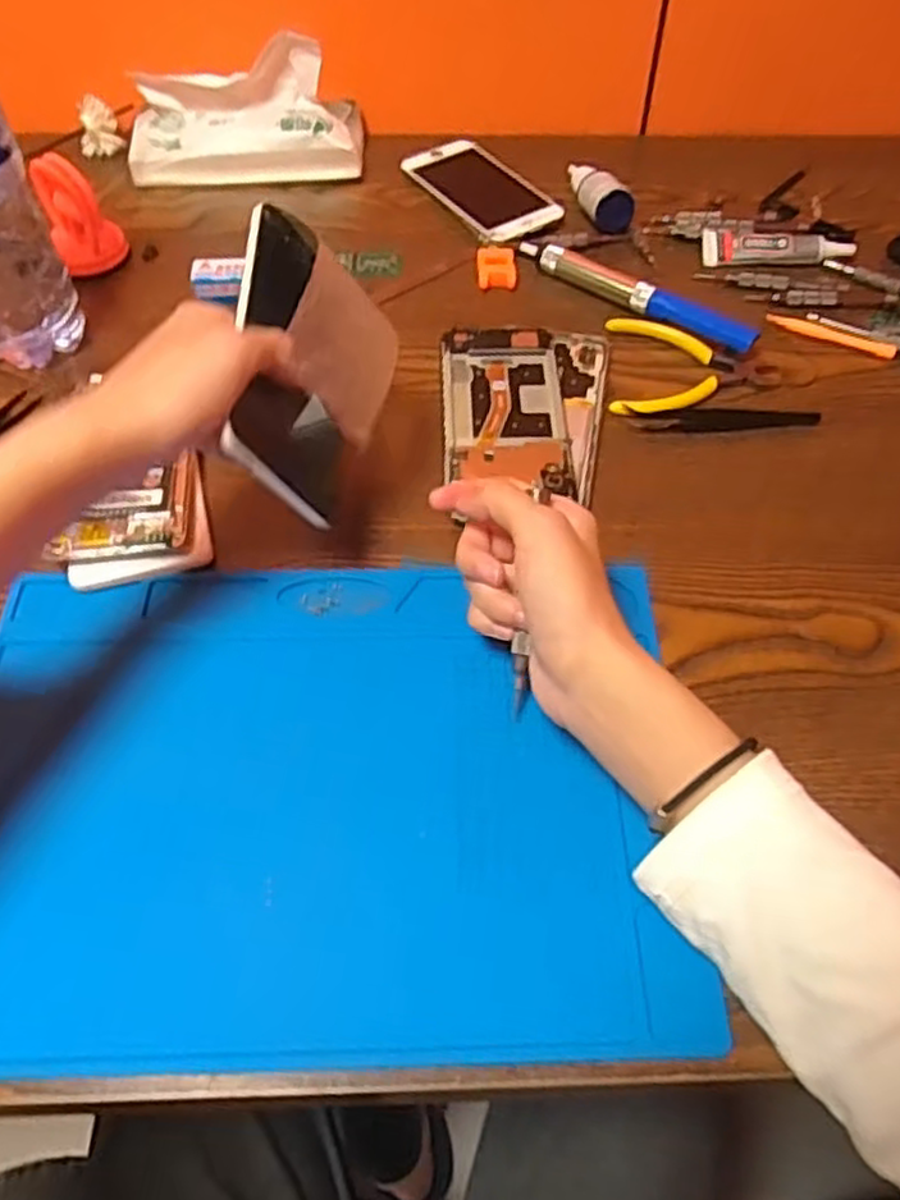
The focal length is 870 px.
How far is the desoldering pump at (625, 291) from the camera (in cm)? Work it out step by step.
Edge pixels: (518, 246), (754, 345)
True size parallel to the image plane ≈ 17.0 cm
Size in the image = √((754 − 518)² + (345 − 246)²) = 256 px
Depth = focal length × true size ÷ size in the image = 870 × 17.0 ÷ 256 = 57.8 cm
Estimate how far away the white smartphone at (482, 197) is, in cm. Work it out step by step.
Edge pixels: (422, 151), (536, 234)
True size parallel to the image plane ≈ 10.7 cm
Size in the image = √((536 − 422)² + (234 − 151)²) = 141 px
Depth = focal length × true size ÷ size in the image = 870 × 10.7 ÷ 141 = 66.0 cm
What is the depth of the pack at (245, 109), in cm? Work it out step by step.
Edge pixels: (129, 136), (364, 127)
True size parallel to the image plane ≈ 17.7 cm
Size in the image = √((364 − 129)² + (136 − 127)²) = 235 px
Depth = focal length × true size ÷ size in the image = 870 × 17.7 ÷ 235 = 65.5 cm
